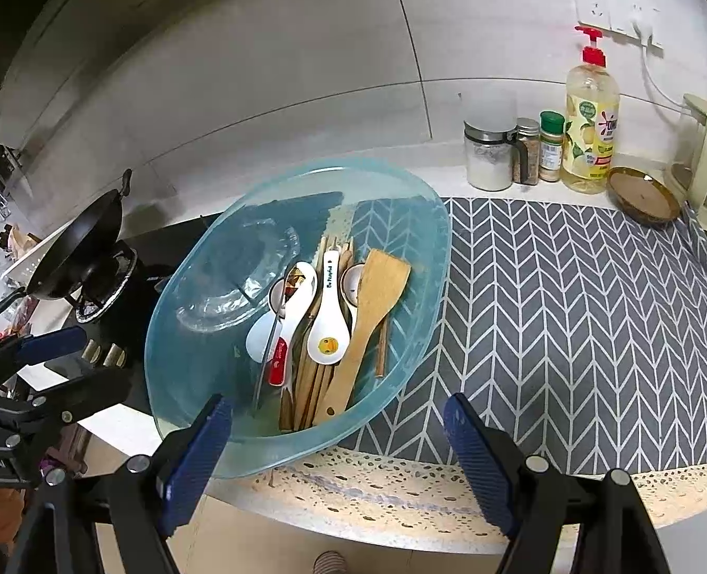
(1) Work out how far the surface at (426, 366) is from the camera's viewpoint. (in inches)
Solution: 11.7 inches
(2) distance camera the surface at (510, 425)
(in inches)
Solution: 9.4 inches
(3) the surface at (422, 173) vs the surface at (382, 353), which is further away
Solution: The surface at (422, 173)
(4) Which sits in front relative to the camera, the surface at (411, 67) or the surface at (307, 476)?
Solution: The surface at (307, 476)
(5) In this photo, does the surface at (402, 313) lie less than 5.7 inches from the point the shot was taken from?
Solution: No
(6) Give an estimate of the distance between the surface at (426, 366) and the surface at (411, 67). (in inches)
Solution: 17.1 inches
